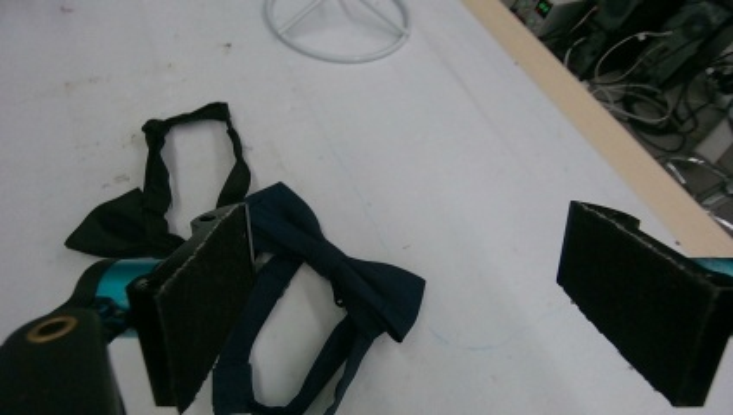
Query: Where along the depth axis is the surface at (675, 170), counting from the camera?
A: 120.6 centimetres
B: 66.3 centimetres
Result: A
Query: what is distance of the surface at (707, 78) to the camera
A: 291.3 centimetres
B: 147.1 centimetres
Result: B
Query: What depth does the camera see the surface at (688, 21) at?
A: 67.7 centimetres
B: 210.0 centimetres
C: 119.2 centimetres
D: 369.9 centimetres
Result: C
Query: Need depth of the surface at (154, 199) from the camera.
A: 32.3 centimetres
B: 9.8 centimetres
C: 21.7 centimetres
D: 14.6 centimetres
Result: C
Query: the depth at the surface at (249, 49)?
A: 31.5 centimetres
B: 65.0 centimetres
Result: A
